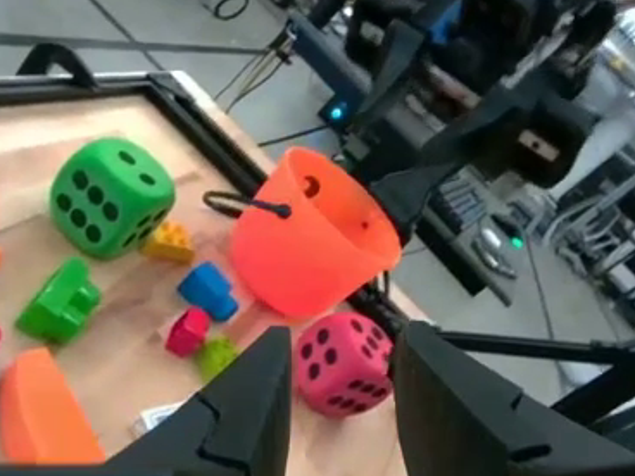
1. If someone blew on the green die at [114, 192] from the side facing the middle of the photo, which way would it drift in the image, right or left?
left
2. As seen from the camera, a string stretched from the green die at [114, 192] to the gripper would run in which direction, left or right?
right
